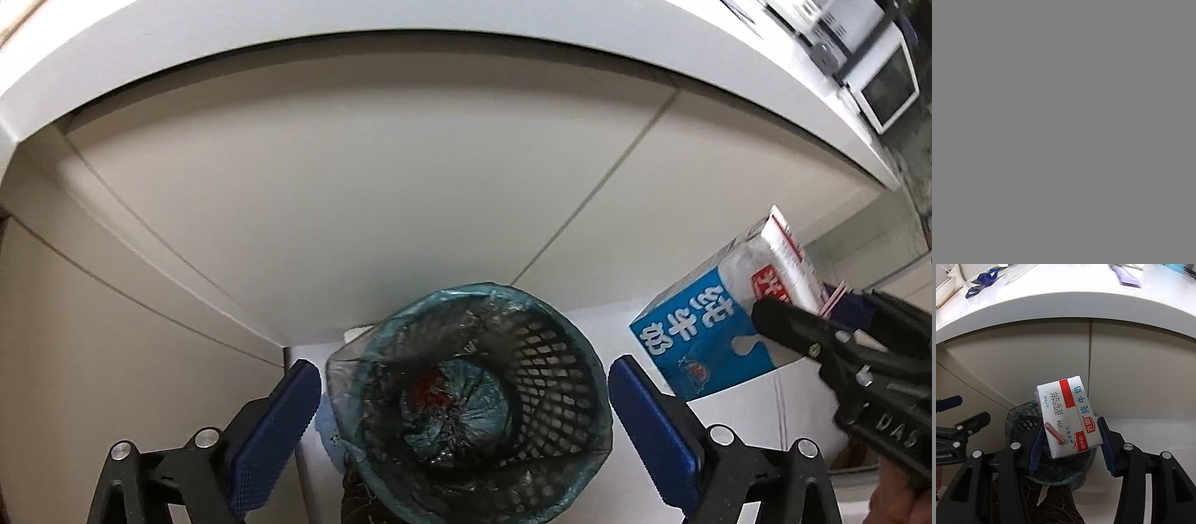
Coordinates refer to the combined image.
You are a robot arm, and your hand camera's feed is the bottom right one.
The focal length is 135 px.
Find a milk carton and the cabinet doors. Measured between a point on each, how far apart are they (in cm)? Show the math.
Milk carton: at (1070, 415), depth ≈ 10.1 cm
Cabinet doors: at (1135, 376), depth ≈ 29.6 cm
Offset across the image ≈ 15.8 cm
Depth offset = 29.6 − 10.1 = 19.5 cm
Distance = √(offset across the image² + depth offset²) = √(15.8² + 19.5²) = 25.1 cm
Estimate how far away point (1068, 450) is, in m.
0.089
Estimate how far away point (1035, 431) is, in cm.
9.2
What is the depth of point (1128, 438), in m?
0.792
